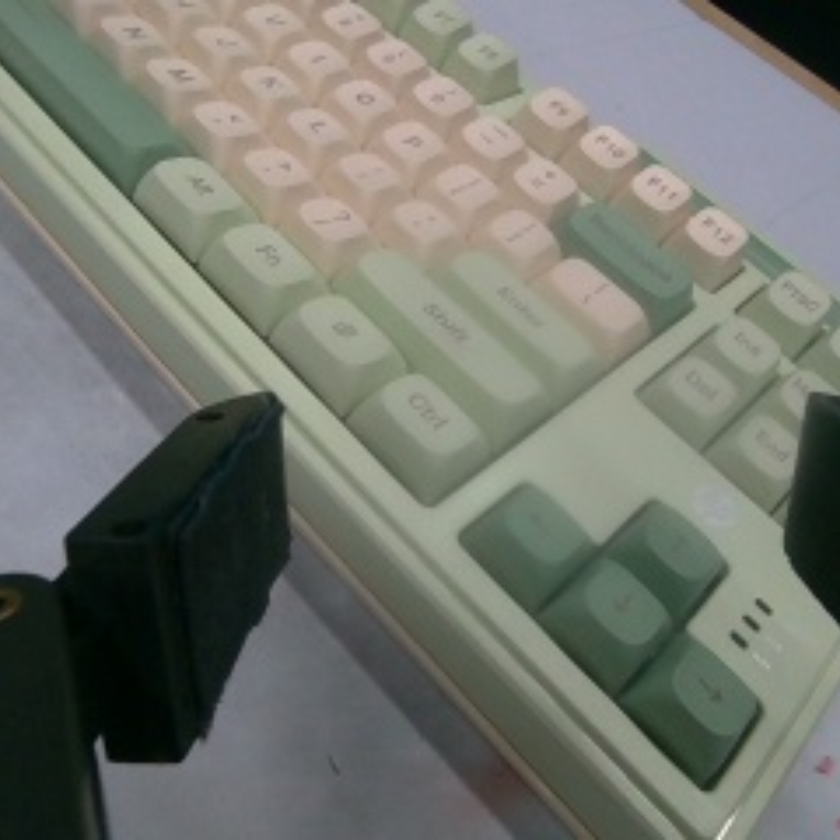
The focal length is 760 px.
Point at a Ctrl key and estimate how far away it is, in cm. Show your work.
Position in the image: (411, 425)
Edge pixels: (378, 392), (465, 479)
Size in pixels = sqrt((465 - 378)^2 + (479 - 392)^2) = 123 px
True size ≈ 2.2 cm
Distance from the camera = focal length * true size / size in pixels = 760 * 2.2 / 123 = 13.6 cm
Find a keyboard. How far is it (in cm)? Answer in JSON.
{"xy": [383, 239], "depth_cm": 17.1}
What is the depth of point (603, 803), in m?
0.12
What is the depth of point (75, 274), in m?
0.17
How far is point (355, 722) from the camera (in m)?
0.13
